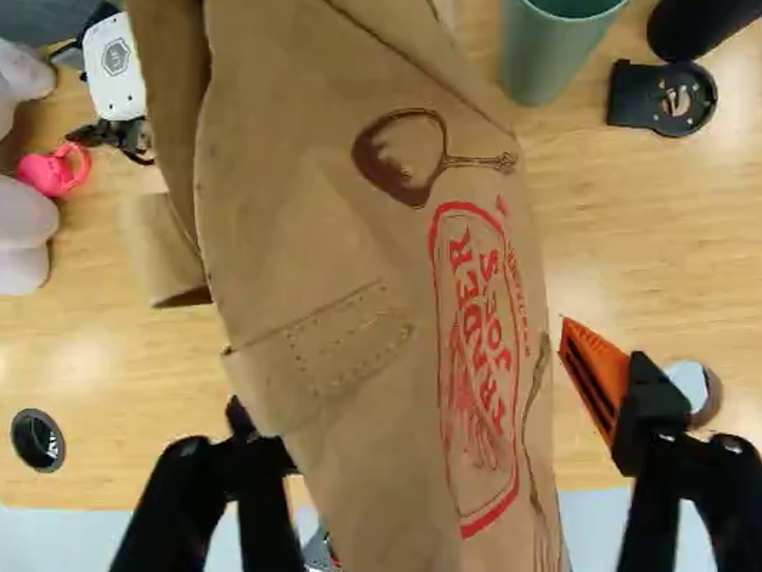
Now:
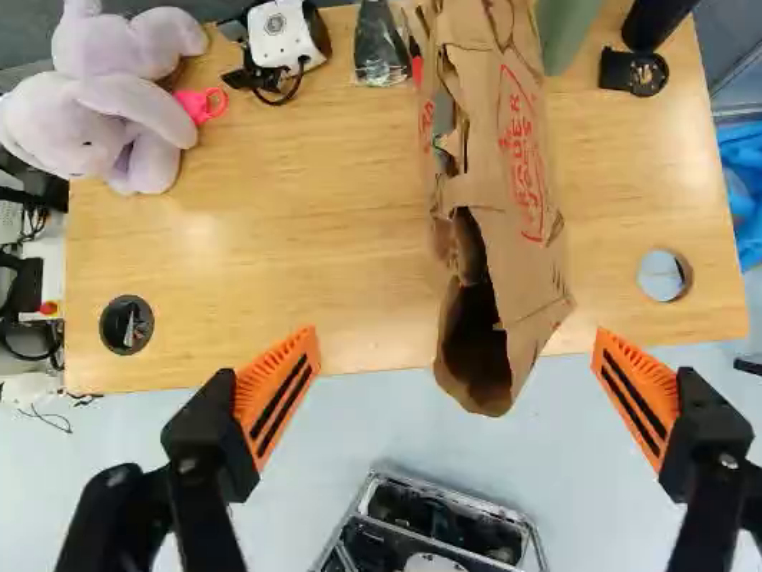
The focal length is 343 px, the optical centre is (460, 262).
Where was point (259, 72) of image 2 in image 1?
[112, 127]
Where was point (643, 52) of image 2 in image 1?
[680, 64]
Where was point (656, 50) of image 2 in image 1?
[700, 61]
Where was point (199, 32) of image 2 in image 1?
[37, 66]
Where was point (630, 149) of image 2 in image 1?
[650, 220]
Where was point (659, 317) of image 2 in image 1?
hidden
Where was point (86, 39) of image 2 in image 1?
out of view
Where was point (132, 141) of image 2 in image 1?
out of view
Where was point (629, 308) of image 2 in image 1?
hidden
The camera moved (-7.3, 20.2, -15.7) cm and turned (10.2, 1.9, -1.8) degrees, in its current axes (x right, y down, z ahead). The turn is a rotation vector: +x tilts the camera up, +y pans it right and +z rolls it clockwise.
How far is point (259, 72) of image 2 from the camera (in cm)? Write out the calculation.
Match in image 1: (112, 127)
Lens distortion: too large to triangulate
Depth: about 52.7 cm
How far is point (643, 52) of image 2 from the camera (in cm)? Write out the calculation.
Match in image 1: (680, 64)
Lens distortion: small
Without the rotation = (680, 64) rotated by (-10.2, -1.9, 1.8) degrees = (653, 147)
Parallax in y = 147 - 52 = 95 px
Pixels from centre = 147 - 262 = -115 px
Depth = (focal length * move down - pixels from centre * move ahead) / parallax = (343 * 20.2 - (-115) * (-15.7)) / 95 = (6928.6 - 1805.5) / 95 = 5123.1 / 95 = 53.9 cm
